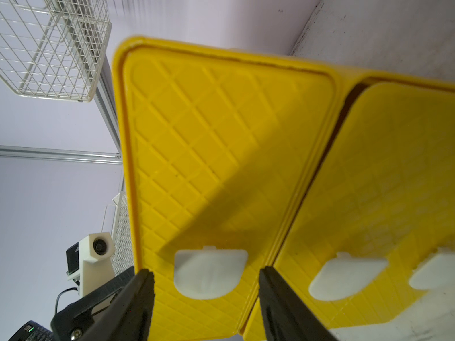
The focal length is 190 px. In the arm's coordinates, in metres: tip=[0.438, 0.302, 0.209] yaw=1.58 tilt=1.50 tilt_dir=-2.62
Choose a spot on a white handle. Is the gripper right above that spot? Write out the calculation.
White handle: pixel (210, 276)
Spot straight below the gripper: (230, 278)
Error right in the image ~ 0.000 m
Error up in the image ~ 0.001 m
Image right, in the arm's axes = (cos(yaw), sin(yaw)) = (cos(1.58), sin(1.58)) = (-0.009, 1.000)
Image up, in the arm's axes = (-sin(yaw), cos(yaw)) = (-1.000, -0.009)
Move = error right * image right + error up * image up = 0.000 * (-0.009, 1.000) + 0.001 * (-1.000, -0.009) = (-0.001, 0.000) m
Target = tip + move = (0.438, 0.302) + (-0.001, 0.000) = (0.437, 0.302) m
Distance to move = sqrt((-0.001)**2 + 0.000**2) = 0.001 m
Lined up (within 0.02 m)? 0.001 < 0.02, so yes
